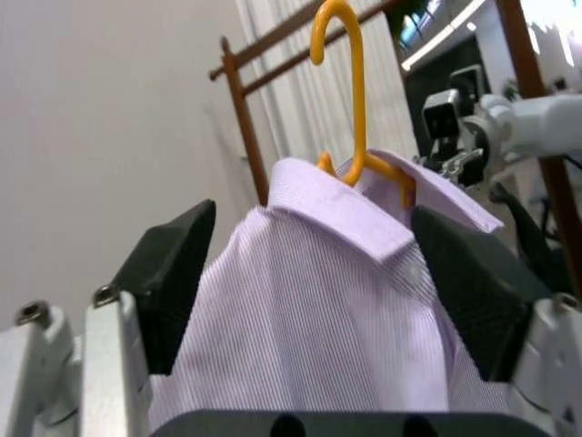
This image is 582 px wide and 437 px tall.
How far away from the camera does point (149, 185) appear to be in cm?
71.1

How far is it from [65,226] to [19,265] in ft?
0.278

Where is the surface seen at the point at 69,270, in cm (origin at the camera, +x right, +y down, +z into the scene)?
(-38.4, 6.6, 51.5)

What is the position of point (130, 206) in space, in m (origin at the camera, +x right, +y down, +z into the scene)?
(-0.349, -0.024, 0.651)

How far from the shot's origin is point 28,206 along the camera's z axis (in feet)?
1.585

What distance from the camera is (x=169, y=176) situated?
77.6cm

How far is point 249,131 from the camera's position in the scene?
1.006 m

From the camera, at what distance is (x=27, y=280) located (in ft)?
1.509

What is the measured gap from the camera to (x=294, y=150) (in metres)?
1.300

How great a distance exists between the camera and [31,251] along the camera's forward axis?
1.545 ft

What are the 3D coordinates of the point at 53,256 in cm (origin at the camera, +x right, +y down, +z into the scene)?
(-39.8, 4.5, 49.7)

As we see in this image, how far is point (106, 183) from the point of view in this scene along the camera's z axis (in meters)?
0.614

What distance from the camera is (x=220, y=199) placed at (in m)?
0.953
